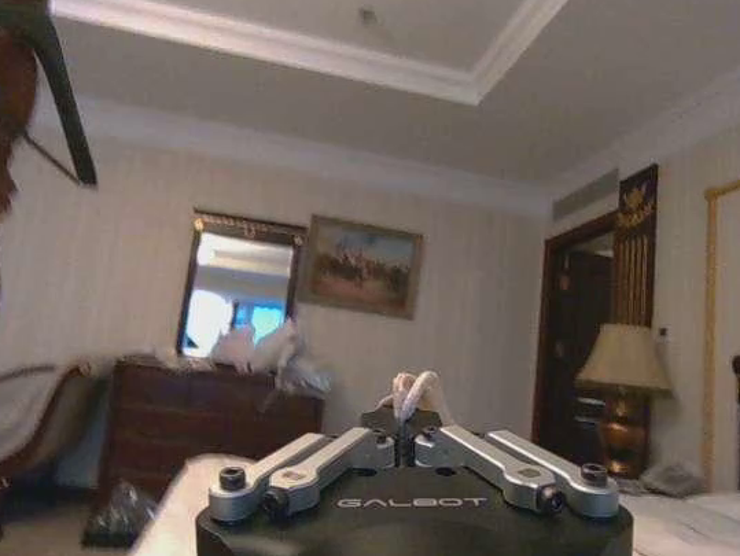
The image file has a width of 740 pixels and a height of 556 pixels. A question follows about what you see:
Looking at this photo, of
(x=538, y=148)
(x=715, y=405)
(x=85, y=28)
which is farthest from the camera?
(x=538, y=148)

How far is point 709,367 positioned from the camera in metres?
2.337

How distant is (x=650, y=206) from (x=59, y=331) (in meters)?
3.405

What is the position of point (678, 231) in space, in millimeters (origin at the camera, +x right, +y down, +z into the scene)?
(1520, -229, 2666)

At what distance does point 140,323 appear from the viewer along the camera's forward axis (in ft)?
10.711

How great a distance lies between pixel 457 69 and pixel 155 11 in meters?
1.523

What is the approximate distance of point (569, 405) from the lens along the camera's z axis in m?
3.515

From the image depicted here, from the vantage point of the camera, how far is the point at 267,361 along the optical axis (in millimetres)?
3022

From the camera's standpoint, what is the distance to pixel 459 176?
387.5 centimetres

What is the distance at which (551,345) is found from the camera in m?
3.684

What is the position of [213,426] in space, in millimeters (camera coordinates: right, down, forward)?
(-830, 788, 2839)

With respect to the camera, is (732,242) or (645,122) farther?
(645,122)

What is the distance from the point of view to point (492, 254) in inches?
150.86

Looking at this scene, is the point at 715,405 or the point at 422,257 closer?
the point at 715,405

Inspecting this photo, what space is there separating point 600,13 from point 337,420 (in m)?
2.584

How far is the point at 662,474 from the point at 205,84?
2.977m

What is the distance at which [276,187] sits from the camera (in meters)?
3.581
